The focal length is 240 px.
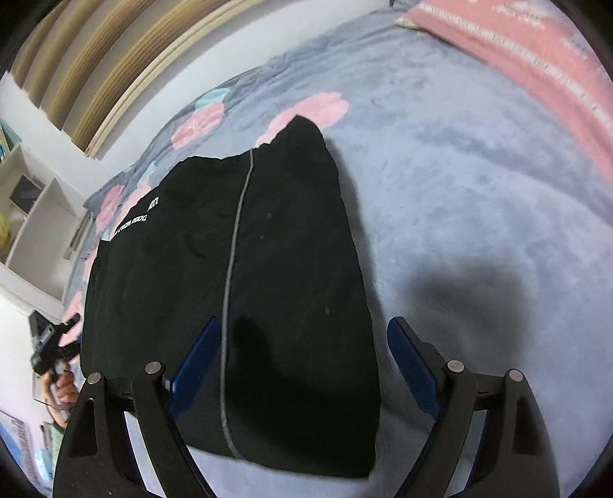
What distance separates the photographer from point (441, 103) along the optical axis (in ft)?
0.684

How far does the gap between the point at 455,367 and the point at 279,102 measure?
0.486 meters

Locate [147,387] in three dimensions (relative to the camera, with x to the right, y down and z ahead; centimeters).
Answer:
(-5.1, 4.3, 5.5)

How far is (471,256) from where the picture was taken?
0.434ft

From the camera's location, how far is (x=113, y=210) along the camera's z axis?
732mm

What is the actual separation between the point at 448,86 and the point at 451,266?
27.1 centimetres

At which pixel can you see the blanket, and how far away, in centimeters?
[478, 211], 14.2 centimeters

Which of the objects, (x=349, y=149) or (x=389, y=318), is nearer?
(x=389, y=318)

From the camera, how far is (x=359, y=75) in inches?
12.35

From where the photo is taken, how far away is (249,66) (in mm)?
580

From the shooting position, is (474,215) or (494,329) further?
(474,215)

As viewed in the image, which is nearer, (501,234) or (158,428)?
(158,428)

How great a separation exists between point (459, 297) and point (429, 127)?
7.32 inches

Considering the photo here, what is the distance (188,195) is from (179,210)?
0.019 m

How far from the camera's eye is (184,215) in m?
0.197

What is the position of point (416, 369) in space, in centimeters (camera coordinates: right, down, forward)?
(4.3, 4.4, 7.6)

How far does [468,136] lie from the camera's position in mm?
173

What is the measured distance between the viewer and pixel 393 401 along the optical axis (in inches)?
4.69

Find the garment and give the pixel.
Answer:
(238, 287)
